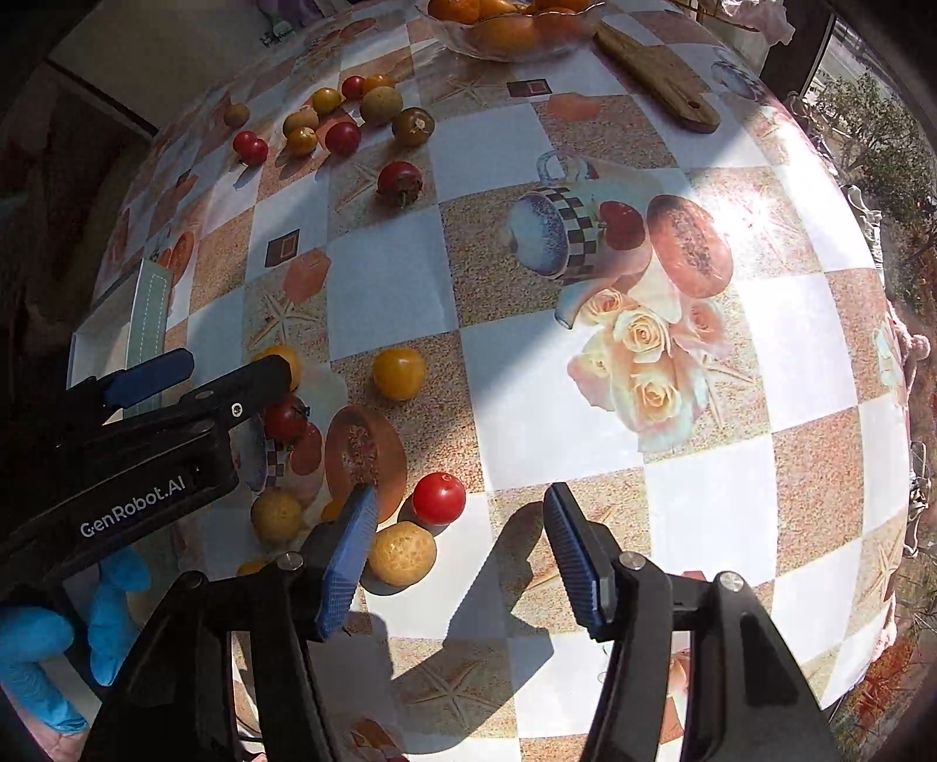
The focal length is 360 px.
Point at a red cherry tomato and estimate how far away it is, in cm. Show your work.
Position in the image: (440, 493)
Edge pixels: (412, 498), (465, 498)
Size in the image = 465 - 412 = 53 px
Physical size ≈ 2.0 cm
Distance from the camera = focal length × physical size / size in the image = 360 × 2.0 / 53 = 13.6 cm
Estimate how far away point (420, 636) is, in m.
0.137
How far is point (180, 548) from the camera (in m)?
0.182
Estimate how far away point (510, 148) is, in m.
0.150
